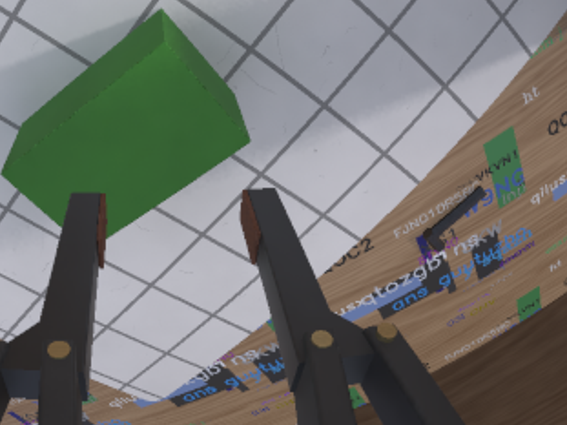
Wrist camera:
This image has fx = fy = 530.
farther object (the hex key located at (451, 219) | point (389, 59)): The hex key located at (451, 219).
the block located at (128, 128) camera depth: 0.204 metres.
range the hex key located at (451, 219) to point (381, 166): 0.070 metres.
point (389, 59) distance from the block located at (128, 128): 0.142 metres.
true distance point (55, 95) to point (144, 270): 0.127 metres.
shallower of point (55, 95) and point (208, 278): Point (55, 95).
point-to-point distance point (239, 287)–point (208, 278): 0.023 metres.
point (239, 287) distance from viewpoint: 0.342 metres.
